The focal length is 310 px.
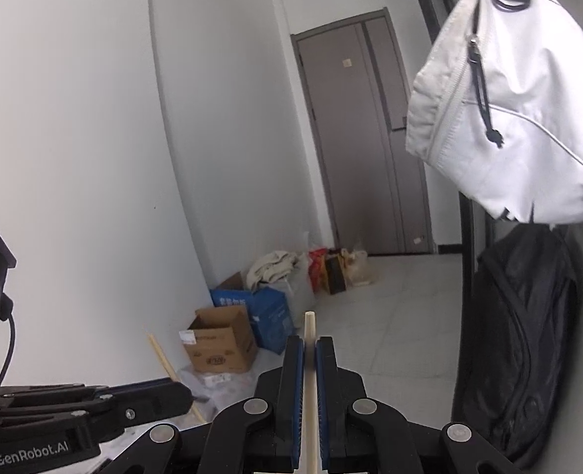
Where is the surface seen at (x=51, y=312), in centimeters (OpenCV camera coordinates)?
(-80.3, 22.2, 75.4)

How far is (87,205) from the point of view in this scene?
91.4 cm

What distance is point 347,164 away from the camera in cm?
240.7

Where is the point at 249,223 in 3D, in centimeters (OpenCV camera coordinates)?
(-24.4, -7.8, 178.2)

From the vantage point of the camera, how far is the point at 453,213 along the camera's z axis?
2.10 meters

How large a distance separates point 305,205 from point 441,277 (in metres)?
1.17

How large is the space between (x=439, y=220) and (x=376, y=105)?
40.12 inches

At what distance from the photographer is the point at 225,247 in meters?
1.58

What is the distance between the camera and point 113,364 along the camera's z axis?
0.92m

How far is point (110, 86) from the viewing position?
972 mm

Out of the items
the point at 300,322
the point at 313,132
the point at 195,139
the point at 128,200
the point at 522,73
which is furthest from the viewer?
the point at 313,132

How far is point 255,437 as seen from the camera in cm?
6.6

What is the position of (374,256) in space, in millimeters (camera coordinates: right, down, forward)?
(694, 156, 2498)

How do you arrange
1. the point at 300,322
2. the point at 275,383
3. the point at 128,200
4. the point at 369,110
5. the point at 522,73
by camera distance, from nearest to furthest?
the point at 275,383, the point at 522,73, the point at 128,200, the point at 300,322, the point at 369,110

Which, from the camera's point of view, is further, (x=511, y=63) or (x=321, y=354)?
(x=511, y=63)

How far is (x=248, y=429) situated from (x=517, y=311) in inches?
13.02

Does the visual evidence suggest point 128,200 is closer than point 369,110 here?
Yes

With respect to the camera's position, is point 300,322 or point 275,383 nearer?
point 275,383

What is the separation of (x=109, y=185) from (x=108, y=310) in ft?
1.52

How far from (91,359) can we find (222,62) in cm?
168.0

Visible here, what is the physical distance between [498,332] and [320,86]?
2.42 meters

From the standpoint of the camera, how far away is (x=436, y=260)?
2.11m

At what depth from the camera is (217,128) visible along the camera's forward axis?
156.6cm
